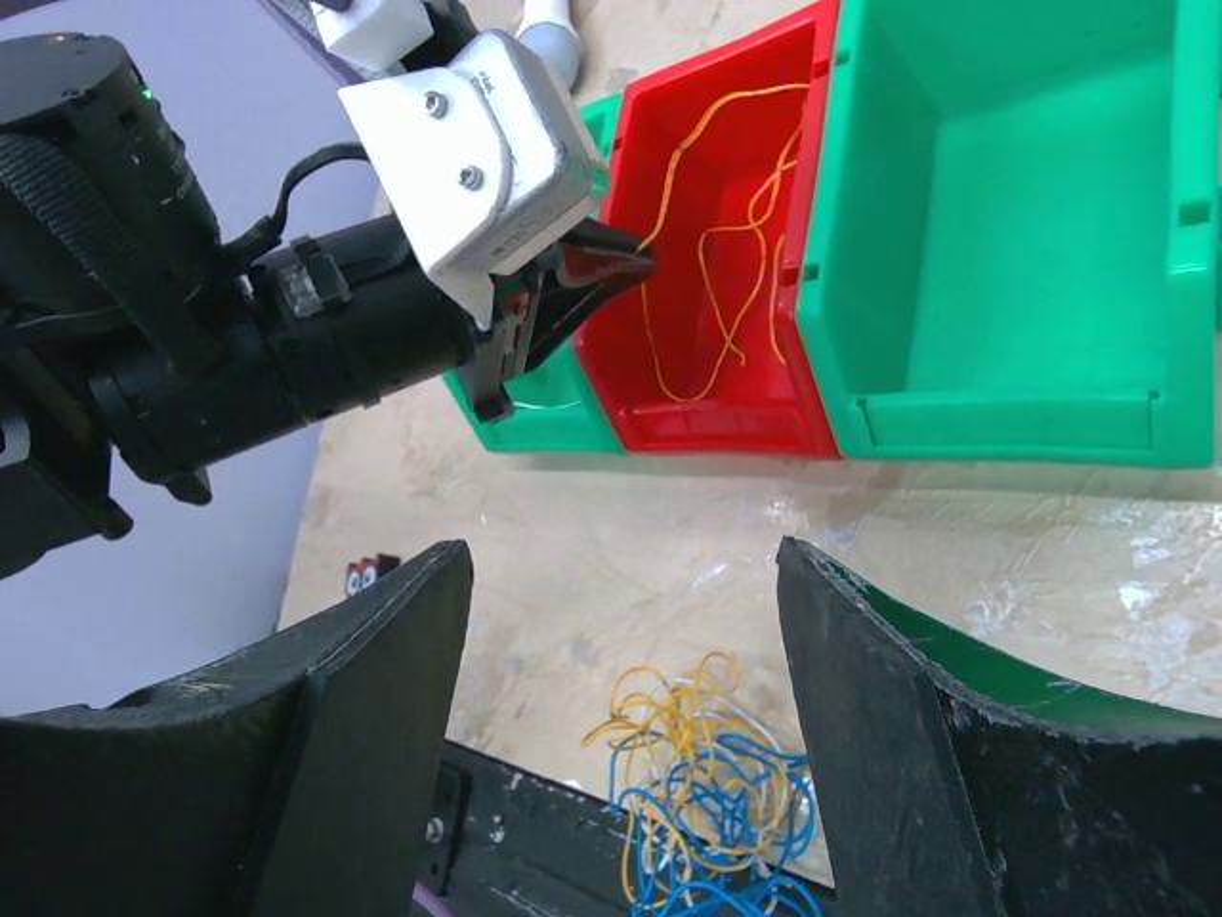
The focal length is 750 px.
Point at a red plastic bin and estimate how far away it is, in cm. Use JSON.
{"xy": [760, 405], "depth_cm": 31.3}
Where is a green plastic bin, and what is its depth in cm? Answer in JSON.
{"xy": [558, 419], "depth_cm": 39.7}
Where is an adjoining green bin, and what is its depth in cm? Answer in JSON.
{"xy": [1007, 300], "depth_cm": 29.6}
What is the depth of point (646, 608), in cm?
39.0
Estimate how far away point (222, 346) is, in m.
0.218
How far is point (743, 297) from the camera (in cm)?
39.0
